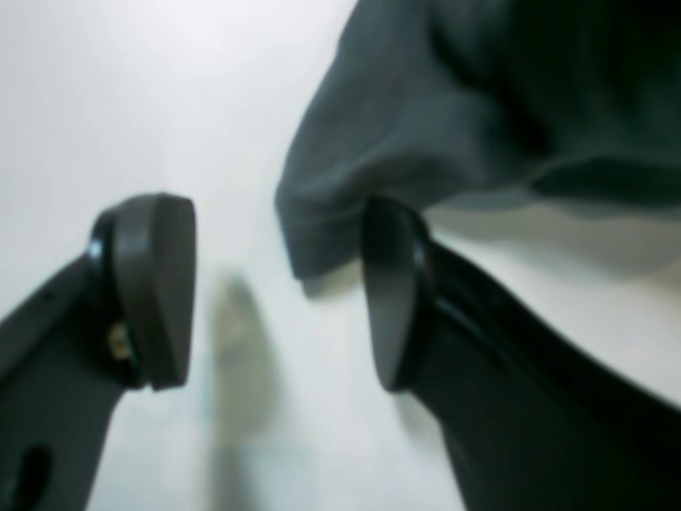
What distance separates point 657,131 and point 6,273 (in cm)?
20.1

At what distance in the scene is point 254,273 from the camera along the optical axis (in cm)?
14.8

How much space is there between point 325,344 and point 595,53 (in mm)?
110

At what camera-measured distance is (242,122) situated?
0.480 feet

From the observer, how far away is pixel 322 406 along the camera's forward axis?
15.1 centimetres

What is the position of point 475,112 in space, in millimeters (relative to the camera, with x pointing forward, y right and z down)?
(132, 36, -39)

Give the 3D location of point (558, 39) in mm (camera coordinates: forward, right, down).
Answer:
(129, 55, -56)

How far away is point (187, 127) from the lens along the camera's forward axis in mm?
145

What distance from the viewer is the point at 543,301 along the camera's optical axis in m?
0.15

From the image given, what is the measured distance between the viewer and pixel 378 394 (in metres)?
0.15

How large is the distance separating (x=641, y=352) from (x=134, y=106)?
17.8cm

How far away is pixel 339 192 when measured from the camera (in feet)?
0.42

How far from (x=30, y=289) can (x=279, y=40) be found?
117 mm

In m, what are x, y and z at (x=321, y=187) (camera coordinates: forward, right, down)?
(0.129, -0.006, -0.019)

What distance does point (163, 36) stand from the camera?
0.470 ft

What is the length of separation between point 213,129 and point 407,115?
61 mm

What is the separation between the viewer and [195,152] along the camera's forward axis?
0.14 meters

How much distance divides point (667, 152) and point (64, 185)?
179 millimetres
